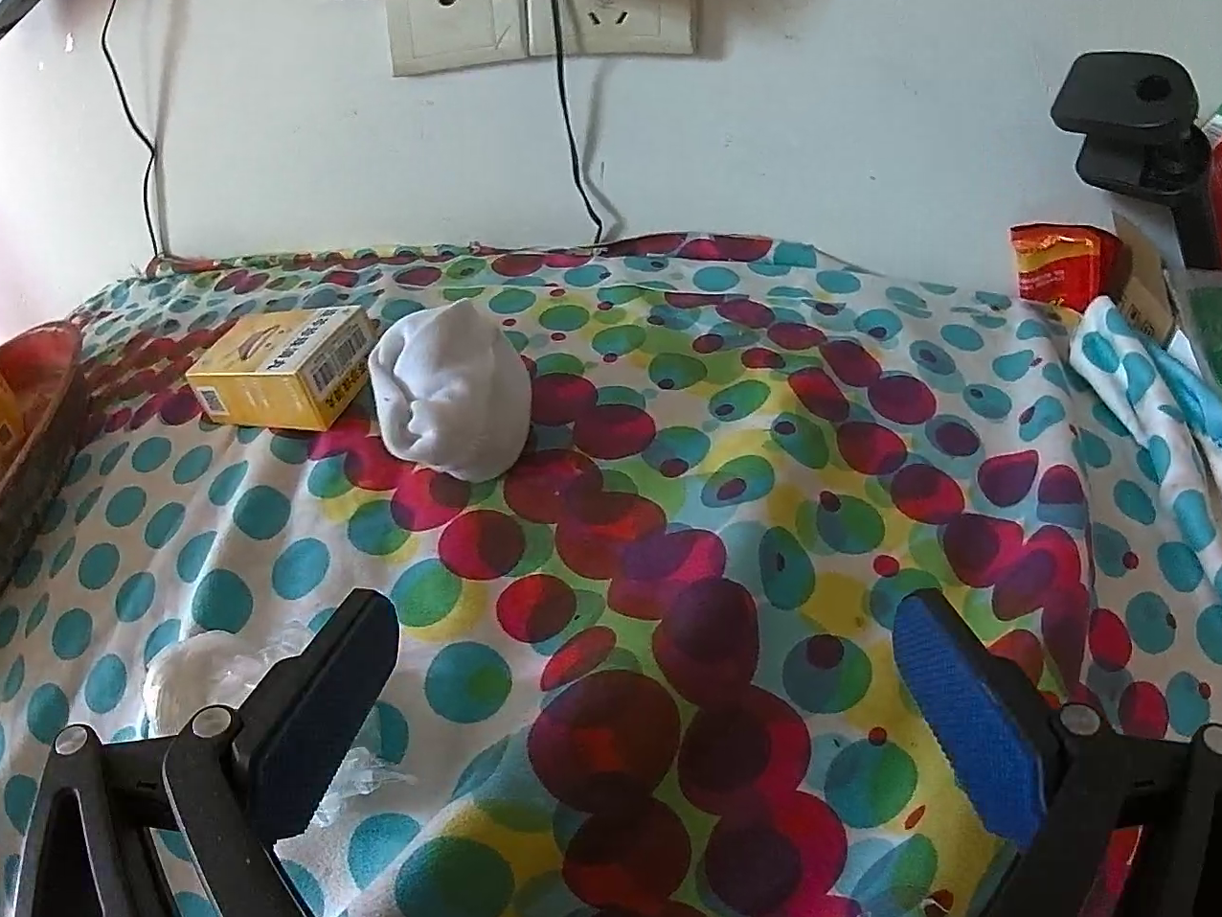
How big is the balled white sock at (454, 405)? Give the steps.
Real size ≈ 6.1 cm
Endpoints: (431, 308), (474, 483)
Apparent size = √((474 − 431)² + (483 − 308)²) = 180 px
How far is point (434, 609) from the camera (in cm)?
16.2
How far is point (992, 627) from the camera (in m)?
0.144
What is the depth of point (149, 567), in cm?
16.5
